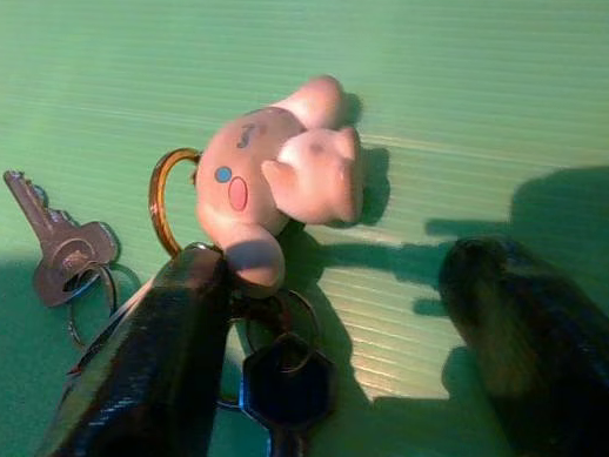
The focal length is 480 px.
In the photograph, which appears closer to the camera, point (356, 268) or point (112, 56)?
point (356, 268)

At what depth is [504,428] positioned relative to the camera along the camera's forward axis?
3.38 inches

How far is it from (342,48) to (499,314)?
84mm

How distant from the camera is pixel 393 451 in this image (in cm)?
9.8

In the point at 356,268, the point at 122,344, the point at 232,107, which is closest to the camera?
the point at 122,344

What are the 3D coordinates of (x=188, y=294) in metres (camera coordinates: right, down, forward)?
(-0.018, 0.010, 0.075)

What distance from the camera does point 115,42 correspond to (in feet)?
0.527

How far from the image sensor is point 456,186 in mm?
110

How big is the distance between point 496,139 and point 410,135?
0.020 meters

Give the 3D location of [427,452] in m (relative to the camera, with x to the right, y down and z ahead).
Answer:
(0.025, 0.046, 0.096)

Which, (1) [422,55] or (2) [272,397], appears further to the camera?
(1) [422,55]

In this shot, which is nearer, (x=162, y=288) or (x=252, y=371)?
(x=162, y=288)

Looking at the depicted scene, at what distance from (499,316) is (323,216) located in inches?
1.55

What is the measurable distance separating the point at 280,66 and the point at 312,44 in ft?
0.035

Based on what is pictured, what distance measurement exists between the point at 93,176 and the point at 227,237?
70mm

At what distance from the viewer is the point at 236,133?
0.103 m

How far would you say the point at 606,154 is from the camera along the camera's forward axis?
10.2 cm

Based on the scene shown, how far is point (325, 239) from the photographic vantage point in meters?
0.116

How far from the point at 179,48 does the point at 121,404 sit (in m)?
0.122

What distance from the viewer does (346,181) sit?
97 mm

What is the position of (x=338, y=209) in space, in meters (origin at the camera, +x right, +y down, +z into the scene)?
(0.007, -0.004, 0.100)

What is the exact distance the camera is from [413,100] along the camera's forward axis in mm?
119

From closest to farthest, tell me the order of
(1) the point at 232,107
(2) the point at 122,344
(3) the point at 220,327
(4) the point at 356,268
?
(2) the point at 122,344
(3) the point at 220,327
(4) the point at 356,268
(1) the point at 232,107
